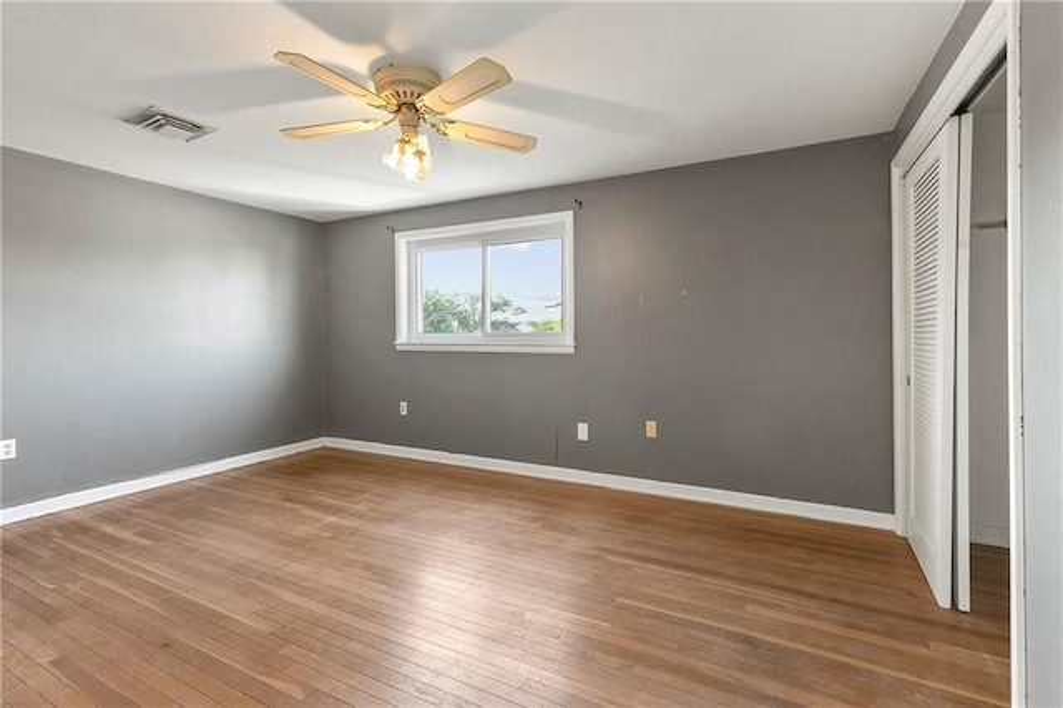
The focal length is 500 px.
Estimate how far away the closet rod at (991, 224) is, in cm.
247.1
